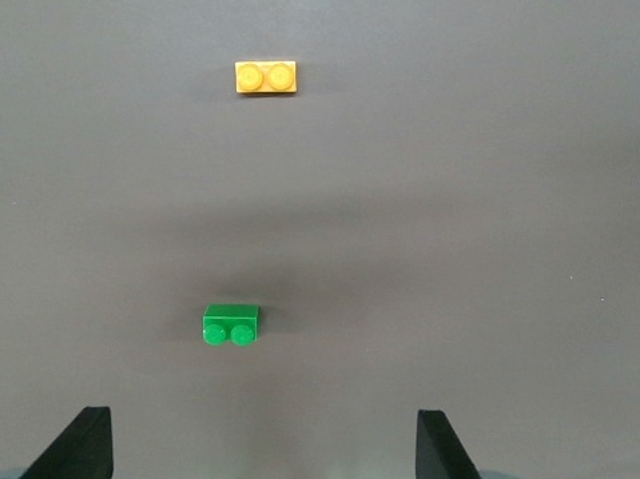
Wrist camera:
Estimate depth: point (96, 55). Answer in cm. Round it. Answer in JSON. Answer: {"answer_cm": 55}
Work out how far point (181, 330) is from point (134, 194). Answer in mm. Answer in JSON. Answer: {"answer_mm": 179}
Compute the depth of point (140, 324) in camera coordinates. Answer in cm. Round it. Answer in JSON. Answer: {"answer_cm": 64}
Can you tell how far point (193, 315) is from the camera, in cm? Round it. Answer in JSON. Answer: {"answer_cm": 64}
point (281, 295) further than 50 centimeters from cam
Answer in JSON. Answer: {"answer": true}
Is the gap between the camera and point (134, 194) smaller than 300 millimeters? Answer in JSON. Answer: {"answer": false}
